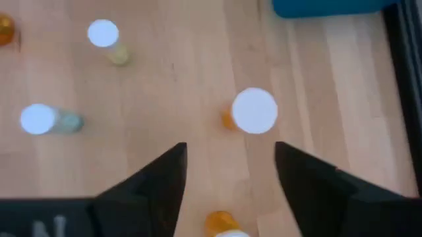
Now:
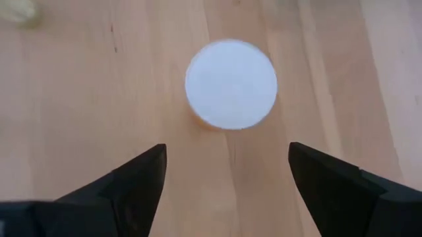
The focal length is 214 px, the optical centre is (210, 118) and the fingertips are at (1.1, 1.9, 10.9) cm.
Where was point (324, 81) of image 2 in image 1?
[304, 101]
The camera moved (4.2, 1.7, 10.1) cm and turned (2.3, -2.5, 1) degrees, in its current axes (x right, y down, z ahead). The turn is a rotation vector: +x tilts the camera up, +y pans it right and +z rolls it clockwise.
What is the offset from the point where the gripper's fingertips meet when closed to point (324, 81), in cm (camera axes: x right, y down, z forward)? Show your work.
Same point in image 1: (304, 101)
Lens distortion: small
With the camera's turn undone = (304, 101) rotated by (-2.3, 2.5, -1) degrees = (315, 108)
Parallax in y = 108 − 81 = 27 px
Pixels from centre = 108 − 118 = -10 px
Depth = (focal length × move down − pixels from centre × move ahead) / parallax = (214 × 1.7 − (-10) × 10.1) / 27 = (363.8 − (-101)) / 27 = 464.8 / 27 = 17.2 cm
Right of the camera = (x − centre x) × depth / focal length = (324 − 210) × 17.2 / 214 = 9.2 cm
Down from the camera = (y − centre y) × depth / focal length = (81 − 118) × 17.2 / 214 = -3.0 cm
Offset = (right, down, depth) − fingertips = (9.2, -3.0, 17.2) − (1.1, 1.9, 10.9) = (8.1, -4.9, 6.3) cm
Between the fingers? no
